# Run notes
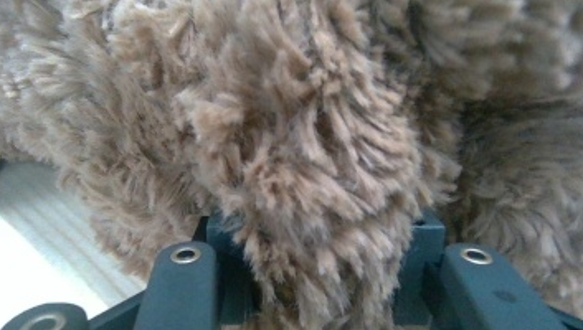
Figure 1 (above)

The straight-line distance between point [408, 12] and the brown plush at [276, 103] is 3.1cm.
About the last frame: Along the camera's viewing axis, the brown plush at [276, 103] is 7.5cm out.
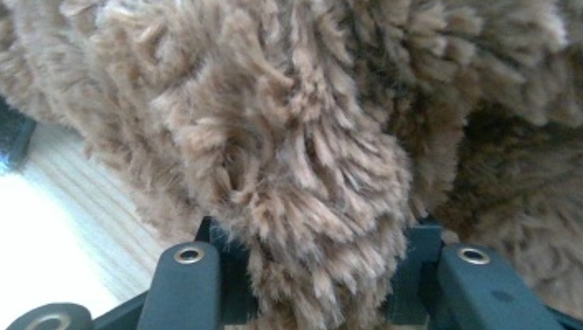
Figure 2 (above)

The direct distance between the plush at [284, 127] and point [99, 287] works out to 10.8cm.
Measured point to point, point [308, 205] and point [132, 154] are 5.5cm apart.
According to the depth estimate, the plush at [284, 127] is 7.3cm from the camera.
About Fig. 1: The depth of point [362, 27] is 7.2cm.
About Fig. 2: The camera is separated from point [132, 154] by 9.8cm.
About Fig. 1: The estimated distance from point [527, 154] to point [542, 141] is 0.4cm.
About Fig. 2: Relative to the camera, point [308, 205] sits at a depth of 7.3cm.
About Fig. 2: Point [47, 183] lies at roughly 16.9cm from the camera.
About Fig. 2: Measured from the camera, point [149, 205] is 10.2cm away.
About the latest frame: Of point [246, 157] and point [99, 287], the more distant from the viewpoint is point [99, 287].
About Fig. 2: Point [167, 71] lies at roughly 7.8cm from the camera.
